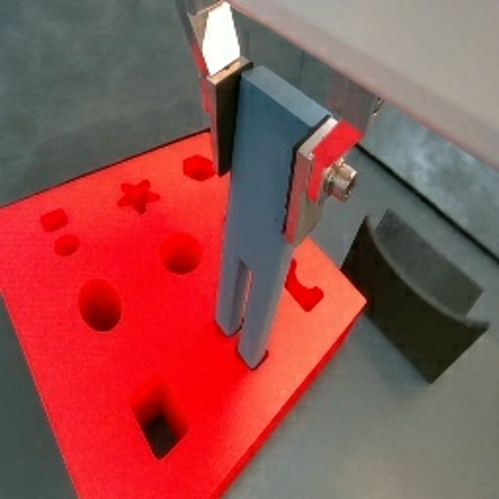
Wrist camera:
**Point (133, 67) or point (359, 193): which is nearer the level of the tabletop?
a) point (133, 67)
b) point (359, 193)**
b)

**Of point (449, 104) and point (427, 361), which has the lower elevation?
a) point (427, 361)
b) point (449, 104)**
a)

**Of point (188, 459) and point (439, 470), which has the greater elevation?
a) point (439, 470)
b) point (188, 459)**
b)

